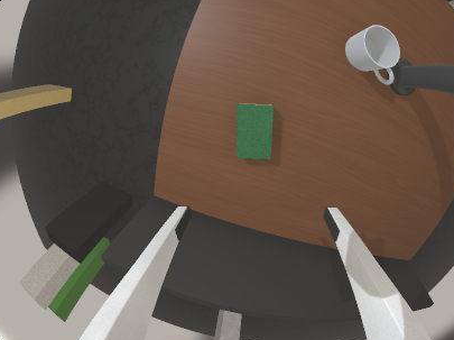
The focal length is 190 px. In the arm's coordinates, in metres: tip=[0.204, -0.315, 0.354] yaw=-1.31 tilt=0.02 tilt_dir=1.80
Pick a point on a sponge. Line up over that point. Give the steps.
Sponge: at (255, 130)
Spot straight below the gripper: (261, 132)
Gap right in the picture ≈ -0.012 m
Gap up in the picture ≈ 0.004 m
Picture right, in the arm's axes = (cos(yaw), sin(yaw)) = (cos(-1.31), sin(-1.31)) = (0.258, -0.966)
Picture up, in the arm's axes = (-sin(yaw), cos(yaw)) = (0.966, 0.258)
Move = gap right · picture right + gap up · picture up = -0.012 · (0.258, -0.966) + 0.004 · (0.966, 0.258) = (0.001, 0.013) m
New position = tip + move = (0.204, -0.315) + (0.001, 0.013) = (0.205, -0.302) m
Length of the move = √(0.001² + 0.013²) = 0.013 m
Lined up before moving (within 0.02 m)? 0.013 < 0.02, so yes
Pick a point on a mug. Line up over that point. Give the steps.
Mug: at (378, 49)
Spot straight below the gripper: (261, 132)
Gap right in the picture ≈ 0.258 m
Gap up in the picture ≈ 0.204 m
Picture right, in the arm's axes = (cos(yaw), sin(yaw)) = (cos(-1.31), sin(-1.31)) = (0.258, -0.966)
Picture up, in the arm's axes = (-sin(yaw), cos(yaw)) = (0.966, 0.258)
Move = gap right · picture right + gap up · picture up = 0.258 · (0.258, -0.966) + 0.204 · (0.966, 0.258) = (0.264, -0.197) m
New position = tip + move = (0.204, -0.315) + (0.264, -0.197) = (0.468, -0.512) m
Length of the move = √(0.264² + (-0.197)²) = 0.329 m
Lined up before moving (within 0.02 m)? 0.329 ≥ 0.02, so no
